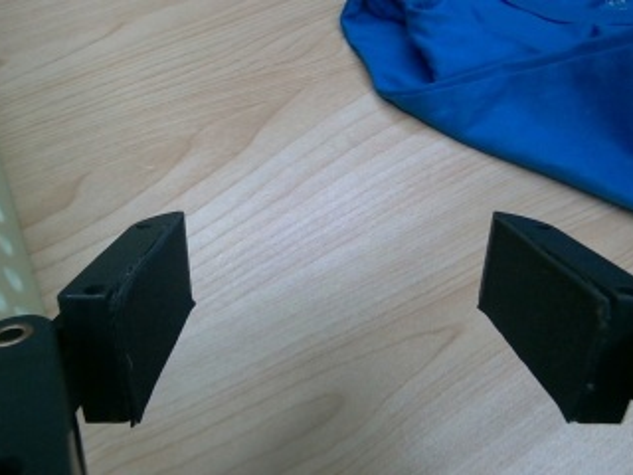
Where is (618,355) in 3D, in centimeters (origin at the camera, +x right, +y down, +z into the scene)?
(4.9, 1.9, 7.1)

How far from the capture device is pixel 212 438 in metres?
0.134

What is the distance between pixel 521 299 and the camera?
0.091 m

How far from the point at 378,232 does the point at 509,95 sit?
0.104m

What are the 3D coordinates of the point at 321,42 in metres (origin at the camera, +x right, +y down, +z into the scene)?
(0.002, -0.106, 0.234)

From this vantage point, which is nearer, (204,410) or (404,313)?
(204,410)

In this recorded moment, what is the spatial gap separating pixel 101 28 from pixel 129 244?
0.205 m

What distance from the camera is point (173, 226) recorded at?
0.307 ft

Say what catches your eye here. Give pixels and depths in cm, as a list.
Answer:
- blue shirt (574, 109): 21.0 cm

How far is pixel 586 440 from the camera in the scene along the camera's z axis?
0.456 feet

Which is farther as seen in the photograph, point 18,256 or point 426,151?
point 426,151

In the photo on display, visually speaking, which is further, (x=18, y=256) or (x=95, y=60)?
(x=95, y=60)

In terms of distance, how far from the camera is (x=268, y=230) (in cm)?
17.2

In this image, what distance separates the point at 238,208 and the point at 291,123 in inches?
2.08

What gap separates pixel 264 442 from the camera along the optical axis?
13.4 centimetres

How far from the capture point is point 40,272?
15.9cm

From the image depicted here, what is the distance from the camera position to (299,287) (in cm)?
16.1

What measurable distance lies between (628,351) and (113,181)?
0.181 meters
